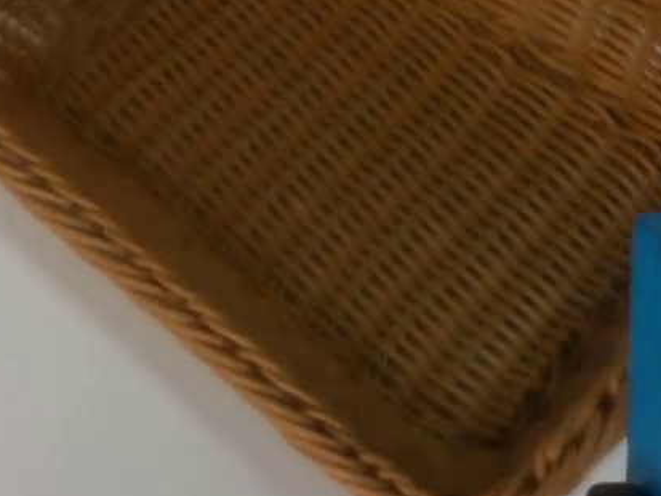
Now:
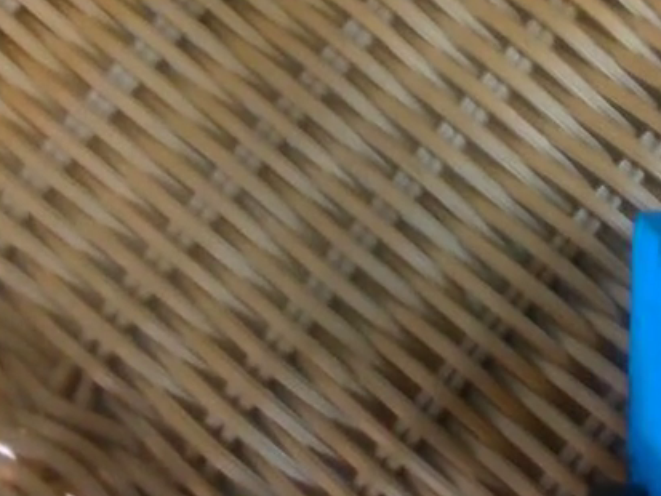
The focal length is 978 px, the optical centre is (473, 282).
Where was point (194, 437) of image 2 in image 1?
[237, 228]
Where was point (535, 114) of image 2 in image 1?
[391, 109]
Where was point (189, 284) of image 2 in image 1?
[240, 172]
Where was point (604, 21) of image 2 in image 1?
[422, 74]
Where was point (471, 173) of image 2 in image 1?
[362, 130]
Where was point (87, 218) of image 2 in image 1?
[199, 146]
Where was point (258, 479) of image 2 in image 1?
[262, 245]
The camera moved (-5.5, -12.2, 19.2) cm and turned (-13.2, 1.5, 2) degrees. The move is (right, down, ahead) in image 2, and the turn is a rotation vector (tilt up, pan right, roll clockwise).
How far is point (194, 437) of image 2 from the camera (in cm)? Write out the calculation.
Same point in image 1: (237, 228)
Lens distortion: small
With the camera's turn undone = (237, 228) rotated by (13.2, -1.5, -2) degrees = (194, 3)
Parallax in y = 3 - 437 = -434 px
Pixels from centre = 3 - 282 = -279 px
Depth = (focal length · move down - pixels from centre · move ahead) / parallax = (978 · (-12.2) - (-279) · 19.2) / (-434) = (-11931.6 - (-5356.8)) / (-434) = -6574.8 / (-434) = 15.1 cm
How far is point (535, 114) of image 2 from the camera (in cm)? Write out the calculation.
Same point in image 1: (391, 109)
Lens distortion: small
With the camera's turn undone = (391, 109) rotated by (13.2, -1.5, -2) degrees = (348, -135)
Parallax in y = -135 - 114 = -249 px
Pixels from centre = -135 - 282 = -417 px
Depth = (focal length · move down - pixels from centre · move ahead) / parallax = (978 · (-12.2) - (-417) · 19.2) / (-249) = (-11931.6 - (-8006.4)) / (-249) = -3925.2 / (-249) = 15.8 cm
